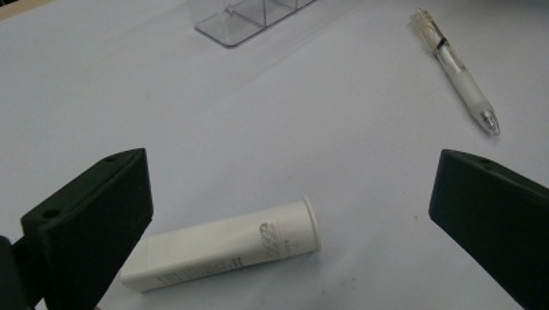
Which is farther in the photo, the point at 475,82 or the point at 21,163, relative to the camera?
the point at 475,82

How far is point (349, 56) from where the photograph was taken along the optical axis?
24.5 cm

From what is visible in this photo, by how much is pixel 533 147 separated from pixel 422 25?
0.440 feet

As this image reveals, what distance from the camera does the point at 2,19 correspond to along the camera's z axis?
12.22 inches

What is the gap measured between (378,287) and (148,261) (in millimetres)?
105

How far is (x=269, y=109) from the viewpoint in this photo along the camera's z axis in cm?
21.3

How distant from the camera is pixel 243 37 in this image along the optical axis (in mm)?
263

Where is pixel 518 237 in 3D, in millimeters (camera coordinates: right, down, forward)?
(57, 19, 70)

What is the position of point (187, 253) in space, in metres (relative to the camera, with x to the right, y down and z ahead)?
(-0.038, 0.043, 0.130)

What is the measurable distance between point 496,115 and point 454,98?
27mm

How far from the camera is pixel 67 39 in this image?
0.283 metres

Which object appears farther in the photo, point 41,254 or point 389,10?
point 389,10

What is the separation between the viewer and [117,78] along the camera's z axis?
0.243 meters

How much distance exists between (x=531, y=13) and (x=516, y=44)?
0.190 ft

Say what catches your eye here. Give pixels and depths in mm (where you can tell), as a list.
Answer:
- tube [232,244]: 130 mm
- clear box [253,13]

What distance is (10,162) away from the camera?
7.58 inches

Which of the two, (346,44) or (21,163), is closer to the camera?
(21,163)

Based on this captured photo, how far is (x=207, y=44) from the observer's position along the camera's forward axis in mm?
266
